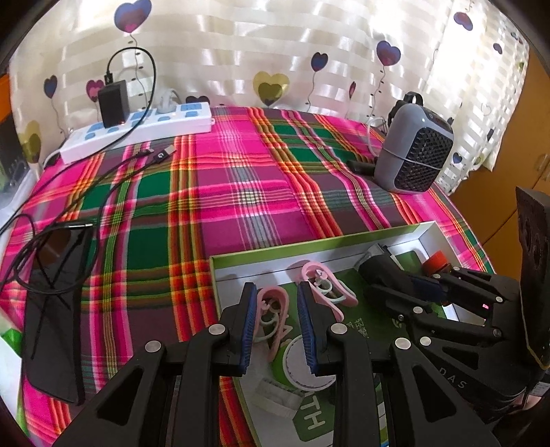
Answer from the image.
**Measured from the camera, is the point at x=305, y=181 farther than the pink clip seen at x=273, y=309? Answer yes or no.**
yes

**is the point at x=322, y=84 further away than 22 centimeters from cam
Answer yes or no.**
yes

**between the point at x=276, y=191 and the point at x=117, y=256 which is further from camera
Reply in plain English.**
In this photo, of the point at x=276, y=191 and the point at x=117, y=256, the more distant one is the point at x=276, y=191.

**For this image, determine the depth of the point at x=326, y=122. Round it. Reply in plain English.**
From the lens, the point at x=326, y=122 is about 38 centimeters away.

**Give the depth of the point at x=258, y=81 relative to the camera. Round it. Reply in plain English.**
Along the camera's viewing axis, the point at x=258, y=81 is 32 centimeters out.

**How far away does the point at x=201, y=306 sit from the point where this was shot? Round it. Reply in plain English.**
From where the picture was taken, the point at x=201, y=306 is about 13 centimeters away.

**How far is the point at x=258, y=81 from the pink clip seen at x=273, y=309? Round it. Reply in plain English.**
The segment joining the point at x=258, y=81 and the pink clip seen at x=273, y=309 has a length of 38 centimeters.

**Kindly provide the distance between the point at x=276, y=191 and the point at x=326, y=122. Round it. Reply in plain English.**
The 3D distance between the point at x=276, y=191 and the point at x=326, y=122 comes to 27 centimeters.

